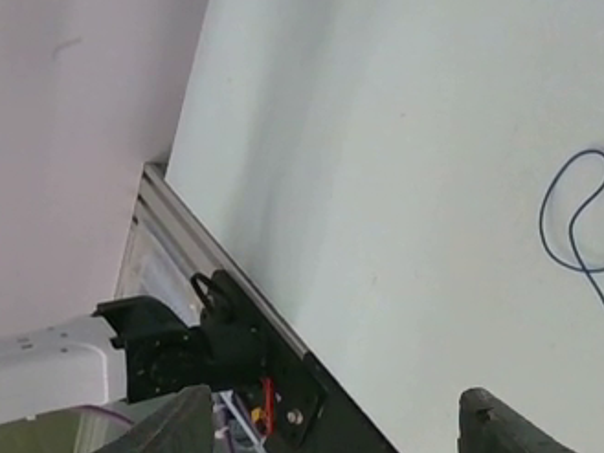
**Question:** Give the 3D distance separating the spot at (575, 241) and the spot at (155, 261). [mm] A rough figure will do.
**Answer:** roughly 556 millimetres

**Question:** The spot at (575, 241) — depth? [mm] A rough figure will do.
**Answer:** roughly 411 millimetres

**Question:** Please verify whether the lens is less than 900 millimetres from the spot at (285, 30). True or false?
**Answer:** true

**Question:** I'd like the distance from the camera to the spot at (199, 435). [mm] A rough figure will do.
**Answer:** roughly 131 millimetres

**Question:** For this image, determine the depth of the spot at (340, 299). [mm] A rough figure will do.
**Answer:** roughly 582 millimetres

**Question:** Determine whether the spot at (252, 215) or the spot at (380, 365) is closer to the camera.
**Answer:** the spot at (380, 365)

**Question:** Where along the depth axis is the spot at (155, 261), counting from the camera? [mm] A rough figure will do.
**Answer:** roughly 857 millimetres

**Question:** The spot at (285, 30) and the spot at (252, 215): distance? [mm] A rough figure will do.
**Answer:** roughly 168 millimetres

